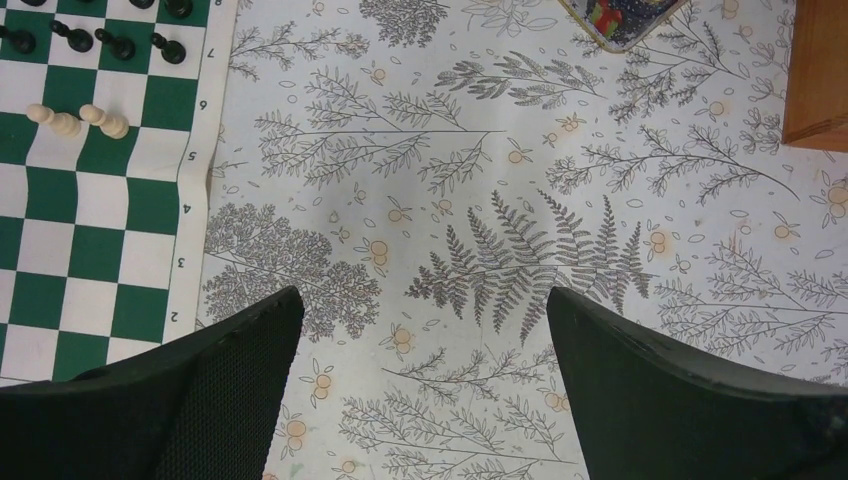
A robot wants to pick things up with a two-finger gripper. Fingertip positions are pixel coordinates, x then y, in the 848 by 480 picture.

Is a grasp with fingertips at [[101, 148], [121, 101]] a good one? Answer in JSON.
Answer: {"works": true}

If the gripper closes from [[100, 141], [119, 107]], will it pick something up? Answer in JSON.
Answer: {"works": true}

